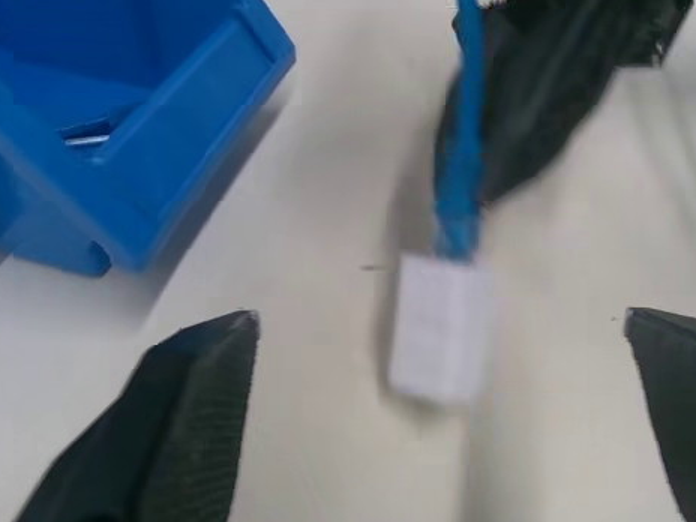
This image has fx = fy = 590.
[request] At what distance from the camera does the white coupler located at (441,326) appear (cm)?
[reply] 15.6
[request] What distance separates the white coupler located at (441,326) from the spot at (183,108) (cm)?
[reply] 11.5
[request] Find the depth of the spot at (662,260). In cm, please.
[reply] 21.1
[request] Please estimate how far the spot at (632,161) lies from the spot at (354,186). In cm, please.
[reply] 12.3
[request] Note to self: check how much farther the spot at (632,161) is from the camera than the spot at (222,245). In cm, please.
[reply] 4.0
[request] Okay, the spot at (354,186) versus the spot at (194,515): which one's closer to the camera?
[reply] spot at (194,515)
